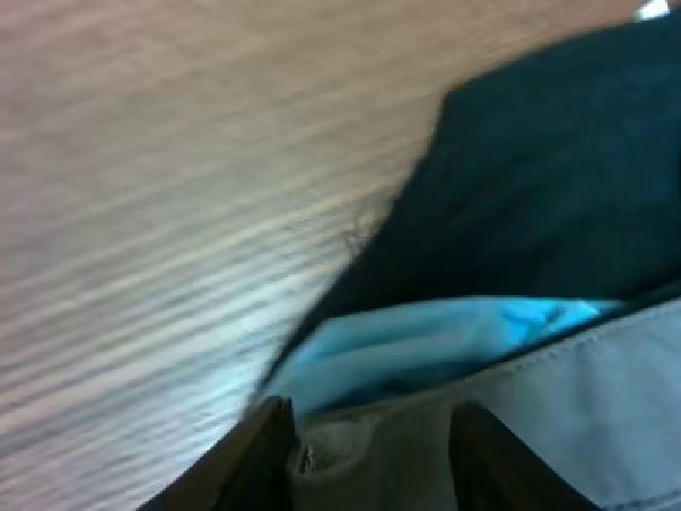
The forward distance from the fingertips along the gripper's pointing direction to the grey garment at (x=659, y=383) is 23 mm.
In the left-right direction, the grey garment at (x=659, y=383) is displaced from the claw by 75 mm right.
